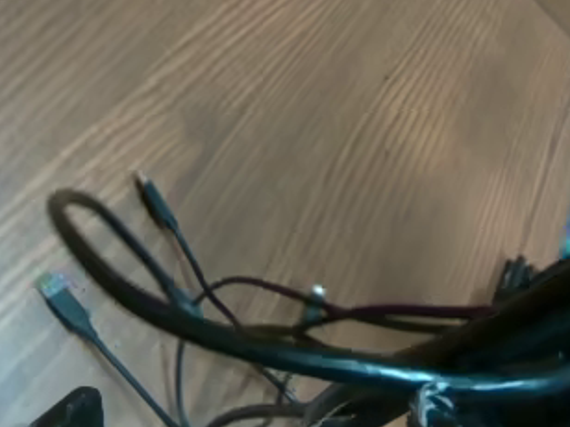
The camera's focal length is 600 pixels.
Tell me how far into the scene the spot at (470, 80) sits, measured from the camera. approx. 68 centimeters
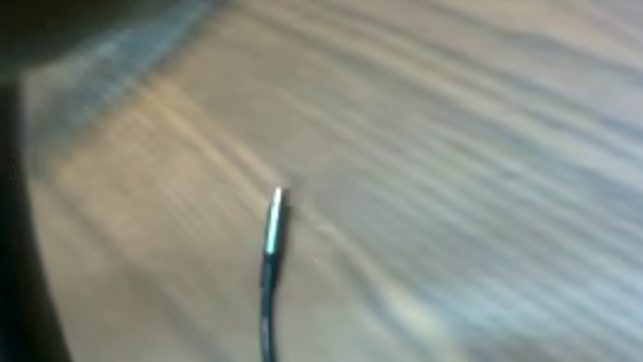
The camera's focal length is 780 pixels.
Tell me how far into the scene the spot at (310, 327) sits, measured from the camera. approx. 33 centimeters
